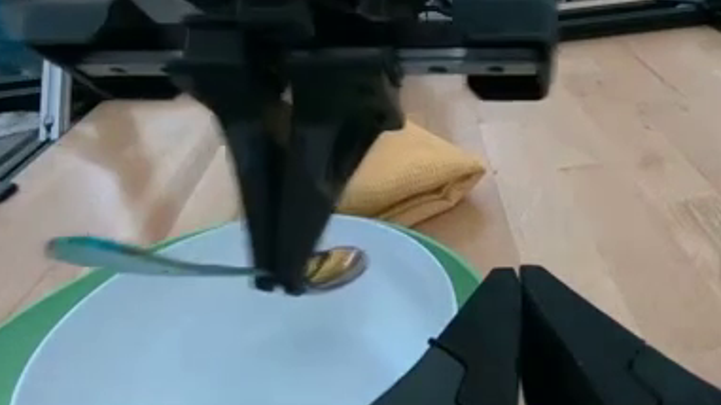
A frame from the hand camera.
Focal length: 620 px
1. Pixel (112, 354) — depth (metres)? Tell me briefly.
From where the picture was taken, pixel (112, 354) is about 0.258 metres away.
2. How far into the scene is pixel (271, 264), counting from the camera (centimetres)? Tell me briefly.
The camera sees pixel (271, 264) at a depth of 20.3 centimetres.
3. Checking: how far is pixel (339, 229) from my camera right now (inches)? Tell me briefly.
Pixel (339, 229) has a depth from the camera of 11.4 inches.
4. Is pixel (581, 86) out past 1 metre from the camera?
no
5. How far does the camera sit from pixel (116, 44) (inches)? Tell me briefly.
From the viewpoint of this photo, pixel (116, 44) is 9.1 inches away.
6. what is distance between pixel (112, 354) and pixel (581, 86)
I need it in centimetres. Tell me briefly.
distance from pixel (112, 354) to pixel (581, 86) is roughly 46.9 centimetres
